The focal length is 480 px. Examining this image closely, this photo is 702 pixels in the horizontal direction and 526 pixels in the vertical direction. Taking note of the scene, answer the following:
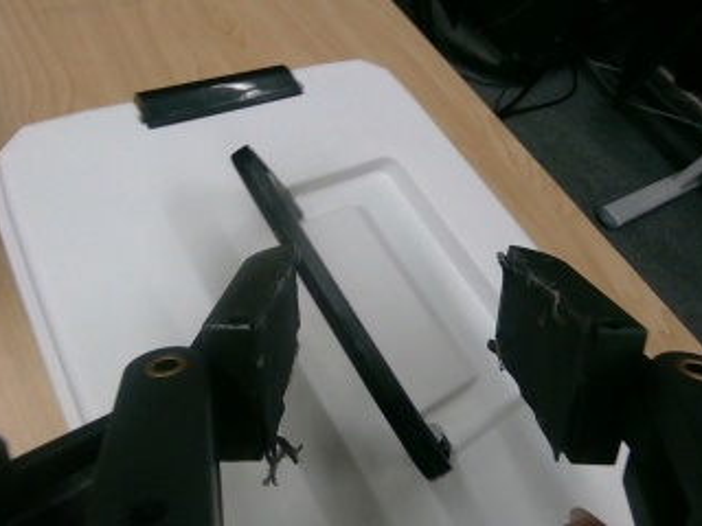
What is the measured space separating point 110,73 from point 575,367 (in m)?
0.416

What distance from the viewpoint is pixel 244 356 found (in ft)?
0.233

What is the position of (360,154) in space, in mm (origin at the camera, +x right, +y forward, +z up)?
(4, 203, 46)

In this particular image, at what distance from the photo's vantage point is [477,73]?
1.571m

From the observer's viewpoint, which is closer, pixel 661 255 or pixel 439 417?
pixel 439 417

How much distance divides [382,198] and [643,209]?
1.443 meters

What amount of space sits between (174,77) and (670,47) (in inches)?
59.40

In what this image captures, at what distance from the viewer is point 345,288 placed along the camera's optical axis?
0.560ft

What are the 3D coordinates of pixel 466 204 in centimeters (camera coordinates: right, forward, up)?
(4.9, 20.1, 2.5)

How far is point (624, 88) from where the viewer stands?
1.504m

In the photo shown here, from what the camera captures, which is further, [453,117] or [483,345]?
[453,117]

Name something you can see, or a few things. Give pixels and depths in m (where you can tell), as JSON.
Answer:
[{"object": "lid", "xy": [108, 220], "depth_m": 0.165}, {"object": "black latch", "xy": [218, 93]}]

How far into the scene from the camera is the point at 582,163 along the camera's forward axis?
1469 mm

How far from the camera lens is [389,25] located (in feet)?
1.654

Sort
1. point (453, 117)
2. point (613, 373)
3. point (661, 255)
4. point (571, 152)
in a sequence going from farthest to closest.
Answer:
point (571, 152) > point (661, 255) > point (453, 117) > point (613, 373)

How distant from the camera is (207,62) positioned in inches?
16.20

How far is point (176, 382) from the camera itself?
0.212 feet

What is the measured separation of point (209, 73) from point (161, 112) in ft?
0.797
